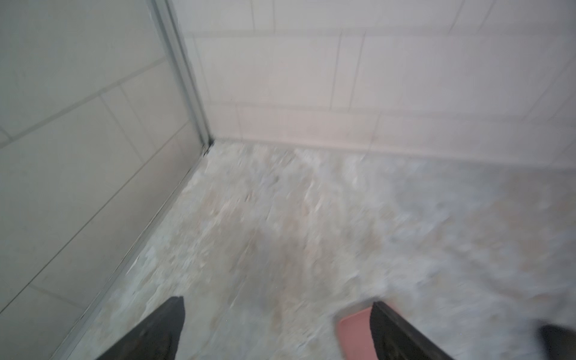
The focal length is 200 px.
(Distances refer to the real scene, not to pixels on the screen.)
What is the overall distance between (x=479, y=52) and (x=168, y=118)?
55.0cm

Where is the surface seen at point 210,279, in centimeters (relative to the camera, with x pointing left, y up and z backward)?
(9.2, -11.1, -27.3)

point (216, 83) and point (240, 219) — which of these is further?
point (216, 83)

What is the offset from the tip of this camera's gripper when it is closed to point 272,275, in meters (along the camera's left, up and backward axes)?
(0.007, -0.054, -0.178)

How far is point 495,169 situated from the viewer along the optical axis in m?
0.384

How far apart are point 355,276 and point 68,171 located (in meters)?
0.399

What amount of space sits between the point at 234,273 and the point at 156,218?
0.746 ft

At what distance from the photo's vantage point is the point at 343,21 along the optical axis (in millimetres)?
324

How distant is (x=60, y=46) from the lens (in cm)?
24.2

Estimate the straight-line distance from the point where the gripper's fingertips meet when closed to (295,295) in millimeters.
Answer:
177

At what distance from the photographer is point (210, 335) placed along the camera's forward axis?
0.757 ft

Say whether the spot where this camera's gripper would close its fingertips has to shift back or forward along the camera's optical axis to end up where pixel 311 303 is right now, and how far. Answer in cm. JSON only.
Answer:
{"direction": "forward", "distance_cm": 15.3}

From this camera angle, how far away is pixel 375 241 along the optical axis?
0.297 meters

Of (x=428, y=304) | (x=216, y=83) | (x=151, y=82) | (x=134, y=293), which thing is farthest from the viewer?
(x=216, y=83)

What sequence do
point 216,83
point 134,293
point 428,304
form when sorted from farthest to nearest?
point 216,83, point 134,293, point 428,304

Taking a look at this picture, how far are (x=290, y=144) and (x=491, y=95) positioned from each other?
0.361 metres

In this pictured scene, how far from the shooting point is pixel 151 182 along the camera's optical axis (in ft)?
1.279

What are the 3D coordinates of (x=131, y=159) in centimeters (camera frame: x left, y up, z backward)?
(25.1, 5.3, -34.6)

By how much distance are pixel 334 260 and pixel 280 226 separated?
95 millimetres

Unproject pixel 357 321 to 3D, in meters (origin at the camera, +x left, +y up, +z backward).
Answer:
(-0.092, -0.139, -0.231)

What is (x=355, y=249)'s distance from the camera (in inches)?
11.45

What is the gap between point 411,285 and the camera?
255mm

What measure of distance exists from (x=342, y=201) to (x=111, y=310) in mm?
358

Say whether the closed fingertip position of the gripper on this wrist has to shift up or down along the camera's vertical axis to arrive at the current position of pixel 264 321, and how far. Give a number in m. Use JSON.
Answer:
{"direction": "down", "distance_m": 0.091}

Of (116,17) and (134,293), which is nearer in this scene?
(134,293)

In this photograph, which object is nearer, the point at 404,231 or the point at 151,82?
the point at 404,231

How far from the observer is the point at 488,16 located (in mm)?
287
